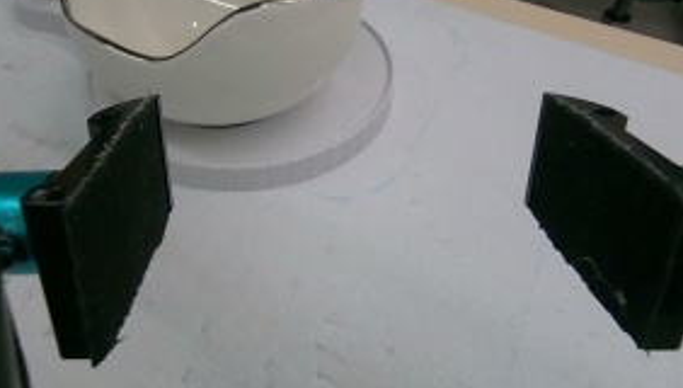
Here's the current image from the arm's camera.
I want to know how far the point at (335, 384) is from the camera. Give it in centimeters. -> Somewhere near 18.7 cm.
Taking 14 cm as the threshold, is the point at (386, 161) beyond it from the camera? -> Yep.
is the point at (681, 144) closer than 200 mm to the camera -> Nope.
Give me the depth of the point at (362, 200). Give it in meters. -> Its depth is about 0.243 m.
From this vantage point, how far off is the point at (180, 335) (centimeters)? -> The camera is 19.2 cm from the point at (180, 335).
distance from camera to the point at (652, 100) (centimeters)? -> About 31.2 cm from the camera.
